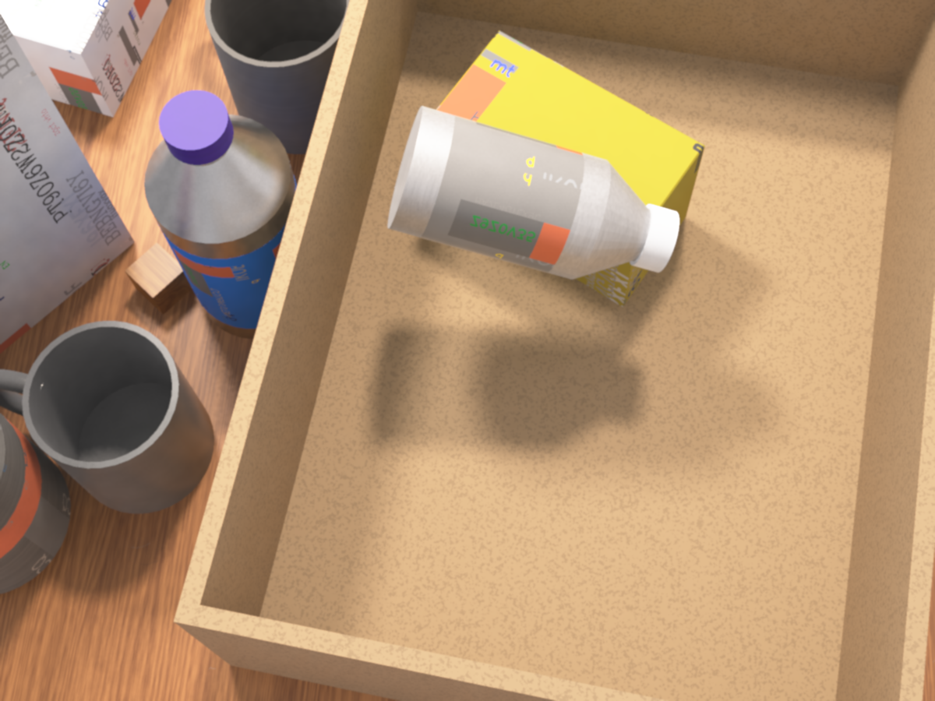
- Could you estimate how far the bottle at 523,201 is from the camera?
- 59.2 centimetres.
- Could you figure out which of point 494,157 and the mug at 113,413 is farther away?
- The mug at 113,413.
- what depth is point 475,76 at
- 68.2 centimetres.
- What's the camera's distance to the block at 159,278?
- 71.0 centimetres.
